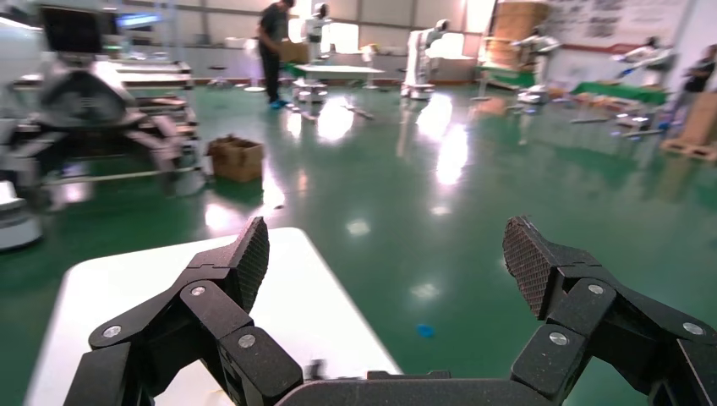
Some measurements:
**Question:** How far is the spot at pixel [245, 60] from me, looking through this camera in meters?
**Answer:** roughly 8.10 m

**Question:** How far is the spot at pixel [306, 224] from me, looking through this camera in meters?
**Answer:** roughly 2.51 m

**Question:** How far is the spot at pixel [637, 106] from me, looking through this camera in meters?
**Answer:** roughly 6.87 m

**Question:** How far is the spot at pixel [497, 233] from me, looking through this camera in meters?
**Answer:** roughly 2.61 m

**Question:** How far is the spot at pixel [563, 74] from me, looking through this camera in meters?
**Answer:** roughly 8.87 m

**Question:** How far is the spot at pixel [402, 42] from me, looking through this camera in meters?
**Answer:** roughly 9.63 m

**Question:** Let me check the distance from the spot at pixel [95, 167] to the spot at pixel [563, 74]. (in meters)
**Answer:** roughly 9.64 m

